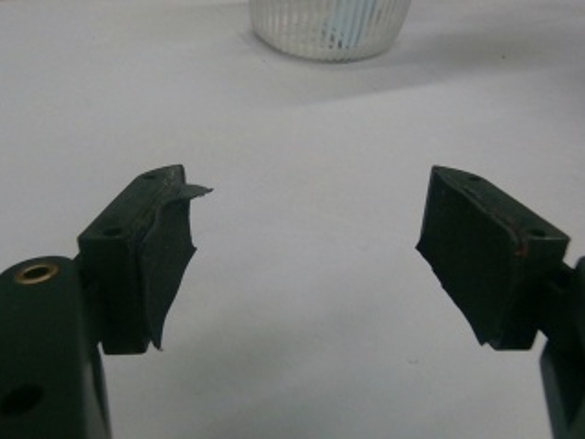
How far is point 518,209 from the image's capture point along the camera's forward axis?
0.086 metres

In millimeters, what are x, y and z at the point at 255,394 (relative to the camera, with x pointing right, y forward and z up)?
(-13, 137, -60)

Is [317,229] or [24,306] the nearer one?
[24,306]

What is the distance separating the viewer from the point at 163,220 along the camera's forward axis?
0.087m

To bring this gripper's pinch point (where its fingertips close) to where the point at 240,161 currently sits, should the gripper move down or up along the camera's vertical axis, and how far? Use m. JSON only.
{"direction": "up", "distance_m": 0.027}

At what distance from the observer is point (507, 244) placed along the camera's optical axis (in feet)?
0.260

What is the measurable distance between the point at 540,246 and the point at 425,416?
0.089 metres

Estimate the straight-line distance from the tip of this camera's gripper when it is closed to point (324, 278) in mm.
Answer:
72

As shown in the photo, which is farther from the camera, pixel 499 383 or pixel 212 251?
pixel 212 251

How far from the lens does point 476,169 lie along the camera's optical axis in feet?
0.778

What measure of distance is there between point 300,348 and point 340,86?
0.199 meters

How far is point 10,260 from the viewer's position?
16.1 centimetres

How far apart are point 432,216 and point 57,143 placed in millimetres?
200

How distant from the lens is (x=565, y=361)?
0.232 feet

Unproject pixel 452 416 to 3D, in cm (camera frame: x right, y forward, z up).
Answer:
(5.6, 13.9, -6.9)

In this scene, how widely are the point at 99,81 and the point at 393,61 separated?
22.2 cm

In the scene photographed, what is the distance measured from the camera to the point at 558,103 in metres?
0.305

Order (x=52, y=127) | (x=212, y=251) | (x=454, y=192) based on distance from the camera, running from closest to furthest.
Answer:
(x=454, y=192) < (x=212, y=251) < (x=52, y=127)

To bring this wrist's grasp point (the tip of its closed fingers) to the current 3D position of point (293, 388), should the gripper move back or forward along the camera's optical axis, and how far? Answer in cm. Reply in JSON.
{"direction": "forward", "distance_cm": 3.2}

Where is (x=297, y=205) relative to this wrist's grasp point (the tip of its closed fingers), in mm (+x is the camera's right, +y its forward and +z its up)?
(-1, 93, 2)

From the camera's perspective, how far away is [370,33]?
0.979 ft

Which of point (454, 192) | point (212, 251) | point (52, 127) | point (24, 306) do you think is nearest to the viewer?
point (24, 306)

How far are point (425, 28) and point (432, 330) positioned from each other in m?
0.319

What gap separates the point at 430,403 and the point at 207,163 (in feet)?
0.503

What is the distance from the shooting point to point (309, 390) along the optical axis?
140 mm

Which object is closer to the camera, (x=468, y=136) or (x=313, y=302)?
(x=313, y=302)

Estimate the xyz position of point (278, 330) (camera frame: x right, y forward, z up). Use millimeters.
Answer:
(-5, 154, -43)
